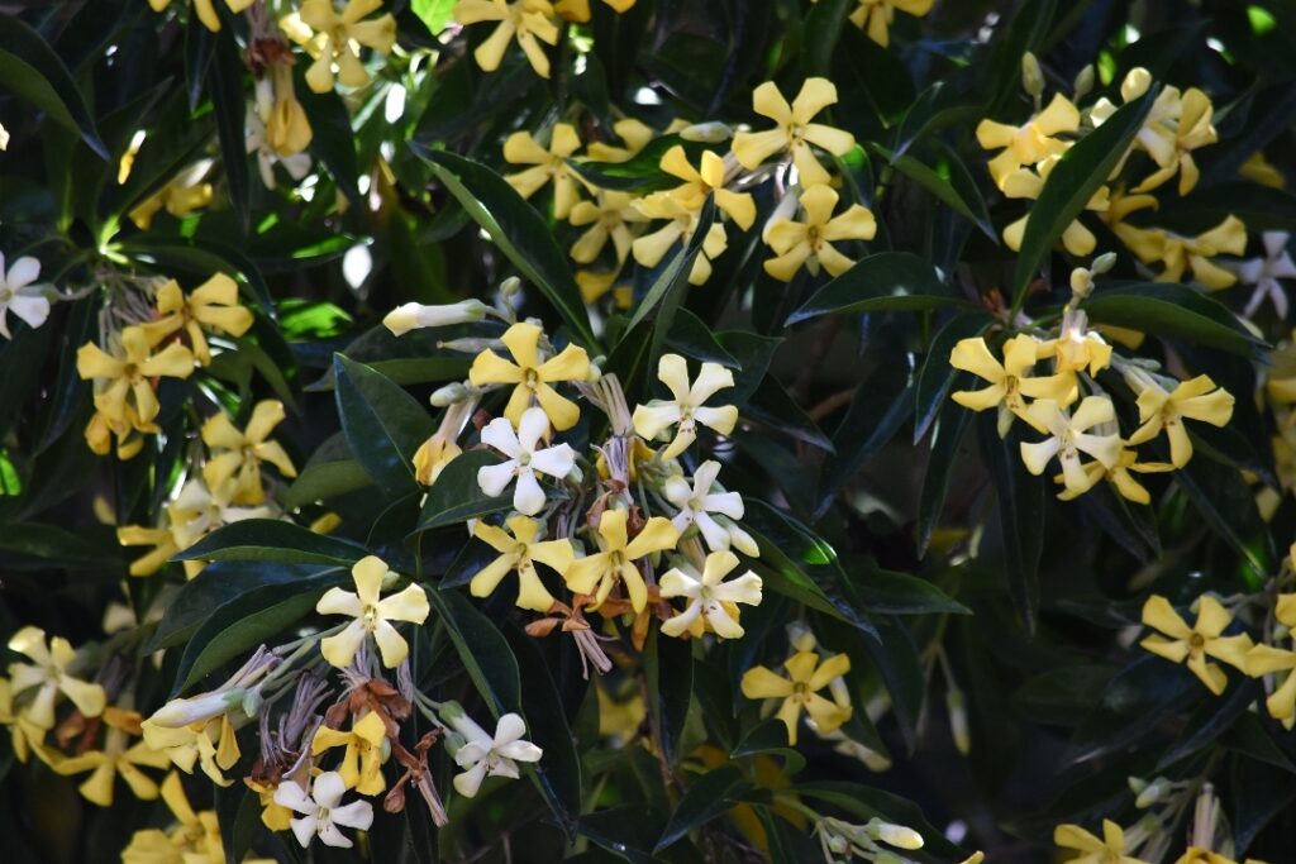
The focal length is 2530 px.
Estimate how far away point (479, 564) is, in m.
0.454
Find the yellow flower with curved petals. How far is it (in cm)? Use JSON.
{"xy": [533, 375], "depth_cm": 44.8}
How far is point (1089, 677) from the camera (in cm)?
58.1
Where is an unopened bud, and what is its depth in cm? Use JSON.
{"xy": [433, 315], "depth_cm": 47.0}
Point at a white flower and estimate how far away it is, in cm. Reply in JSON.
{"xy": [524, 461], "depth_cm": 43.3}
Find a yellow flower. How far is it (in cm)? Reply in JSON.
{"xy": [1186, 251], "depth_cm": 53.0}
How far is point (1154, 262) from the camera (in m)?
0.542
